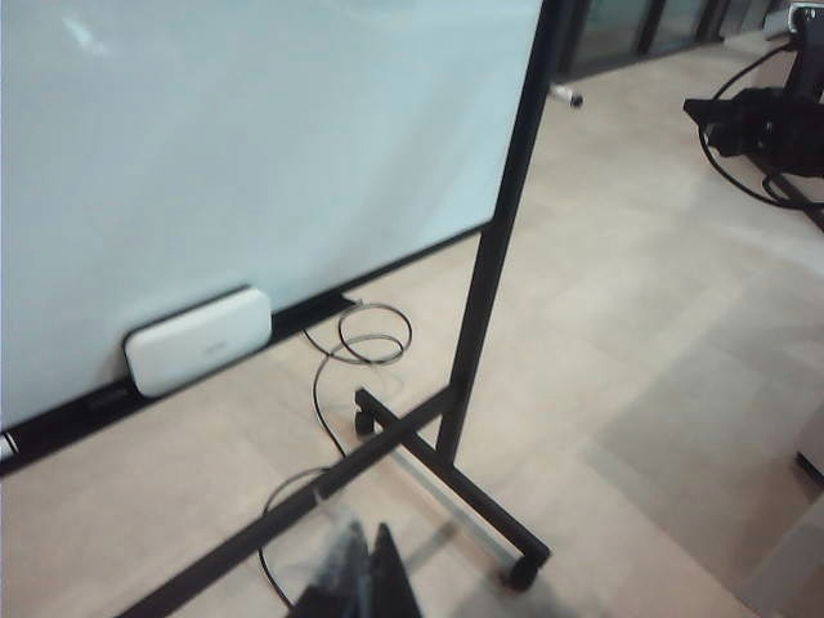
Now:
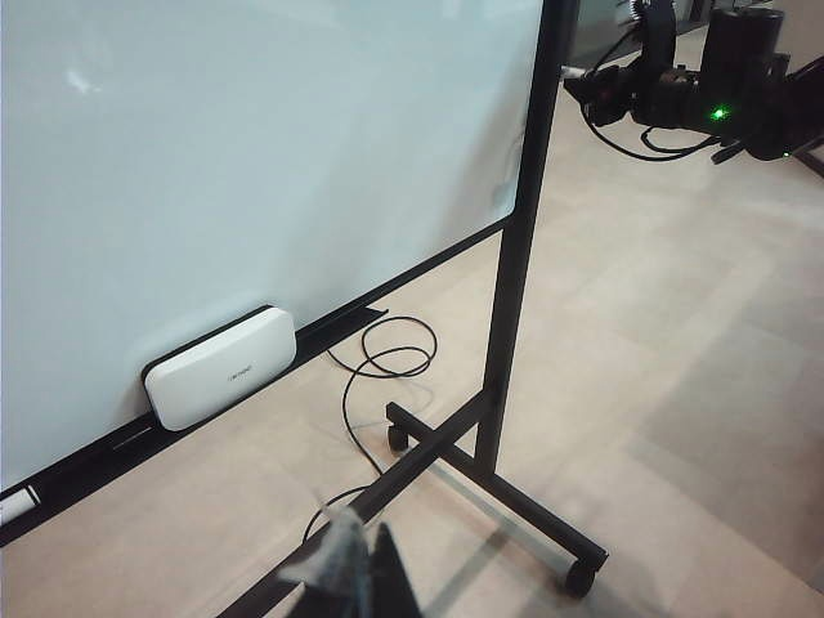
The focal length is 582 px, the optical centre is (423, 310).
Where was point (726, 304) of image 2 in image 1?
[694, 324]
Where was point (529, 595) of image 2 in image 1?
[474, 585]
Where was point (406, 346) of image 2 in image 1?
[381, 335]
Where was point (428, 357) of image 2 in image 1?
[401, 347]
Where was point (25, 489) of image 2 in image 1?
[4, 437]
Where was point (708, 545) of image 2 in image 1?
[648, 551]
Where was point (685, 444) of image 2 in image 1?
[638, 455]
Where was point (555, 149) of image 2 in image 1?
[546, 155]
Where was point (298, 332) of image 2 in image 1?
[274, 315]
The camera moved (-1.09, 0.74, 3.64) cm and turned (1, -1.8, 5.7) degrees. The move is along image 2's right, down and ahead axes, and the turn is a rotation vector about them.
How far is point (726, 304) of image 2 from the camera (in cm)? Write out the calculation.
Same point in image 1: (694, 324)
Lens distortion: small
Without the rotation = (694, 324) rotated by (-1, 1.8, -5.7) degrees = (717, 306)
Shift in x = 717 − 726 = -9 px, too small to triangulate
Depth by eye ≈ 181.8 cm
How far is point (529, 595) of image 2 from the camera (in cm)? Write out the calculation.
Same point in image 1: (474, 585)
Lens distortion: small
Without the rotation = (474, 585) rotated by (-1, 1.8, -5.7) degrees = (521, 591)
Shift in x = 521 − 529 = -8 px, too small to triangulate
Depth by eye ≈ 107.1 cm
